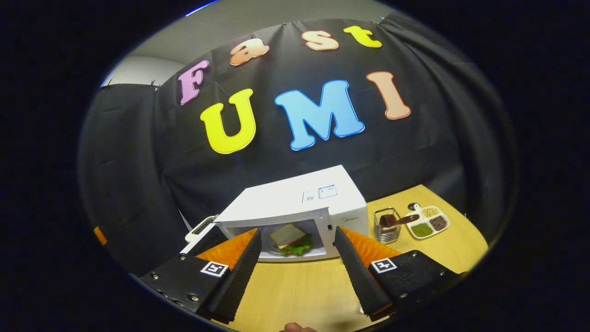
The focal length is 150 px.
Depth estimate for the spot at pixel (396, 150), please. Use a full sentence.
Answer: The distance from the camera to the spot at pixel (396, 150) comes out to 0.573 m.
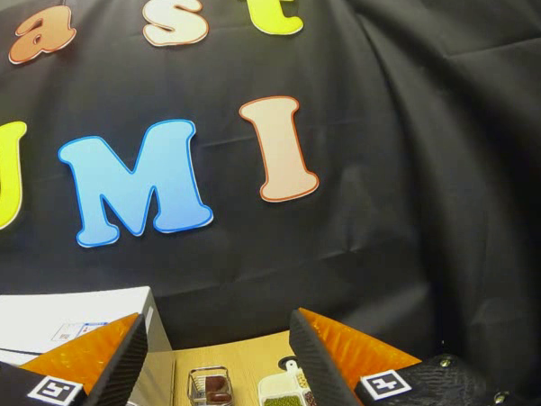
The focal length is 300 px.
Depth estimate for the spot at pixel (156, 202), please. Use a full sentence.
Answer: The distance from the camera to the spot at pixel (156, 202) comes out to 0.633 m.
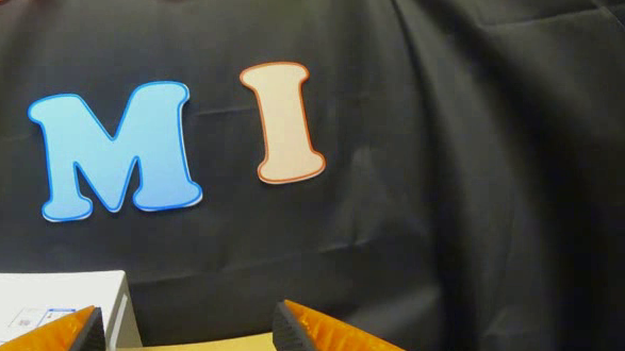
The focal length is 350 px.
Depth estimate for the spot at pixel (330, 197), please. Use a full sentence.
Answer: The distance from the camera to the spot at pixel (330, 197) comes out to 0.791 m.
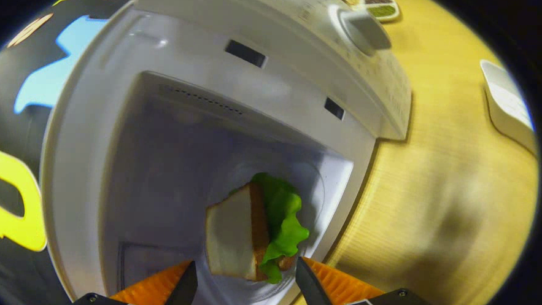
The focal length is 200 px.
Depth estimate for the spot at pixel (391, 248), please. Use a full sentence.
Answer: The distance from the camera to the spot at pixel (391, 248) comes out to 0.149 m.
